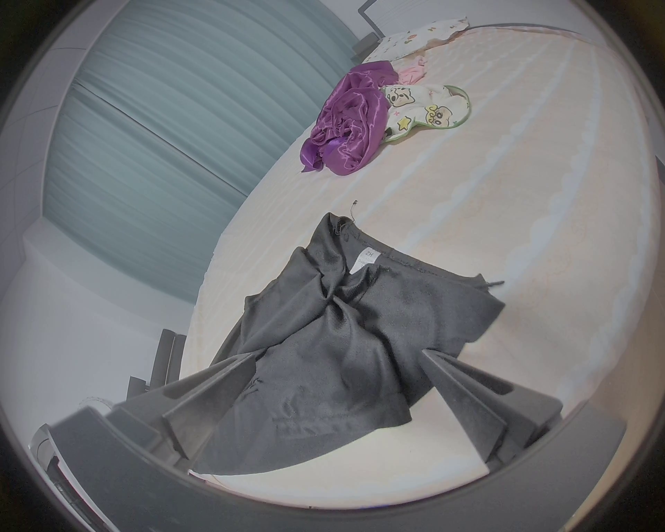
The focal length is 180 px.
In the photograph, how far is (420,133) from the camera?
0.661 feet

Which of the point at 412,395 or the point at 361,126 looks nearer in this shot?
the point at 412,395

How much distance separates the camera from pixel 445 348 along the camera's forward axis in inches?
3.39

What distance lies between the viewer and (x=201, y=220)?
150.3cm

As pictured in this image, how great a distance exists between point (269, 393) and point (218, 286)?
0.53 m

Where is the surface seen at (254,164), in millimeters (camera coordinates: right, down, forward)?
(-671, -876, 1343)

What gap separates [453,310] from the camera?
91 millimetres

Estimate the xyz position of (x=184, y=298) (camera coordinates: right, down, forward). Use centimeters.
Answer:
(-201.2, 43.4, 198.5)

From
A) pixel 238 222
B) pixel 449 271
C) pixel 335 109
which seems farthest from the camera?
pixel 238 222

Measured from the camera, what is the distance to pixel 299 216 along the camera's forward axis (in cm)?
32.8

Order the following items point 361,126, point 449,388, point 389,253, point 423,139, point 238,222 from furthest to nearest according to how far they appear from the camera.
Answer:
point 238,222
point 361,126
point 423,139
point 389,253
point 449,388

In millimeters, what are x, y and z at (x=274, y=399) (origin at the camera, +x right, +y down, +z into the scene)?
(-52, 120, 135)

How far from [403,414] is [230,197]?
1839mm

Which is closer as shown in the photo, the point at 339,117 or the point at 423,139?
the point at 423,139

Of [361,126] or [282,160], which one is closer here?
[361,126]

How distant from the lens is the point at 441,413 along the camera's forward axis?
7.3 cm

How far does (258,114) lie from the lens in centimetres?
110.7

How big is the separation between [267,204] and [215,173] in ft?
3.99

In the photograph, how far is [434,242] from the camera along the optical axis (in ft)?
0.43

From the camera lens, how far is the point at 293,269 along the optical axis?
22.4 cm

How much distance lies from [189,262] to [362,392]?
91.81 inches

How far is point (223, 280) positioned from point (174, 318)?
83.18 inches

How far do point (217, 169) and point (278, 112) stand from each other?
2.309 ft
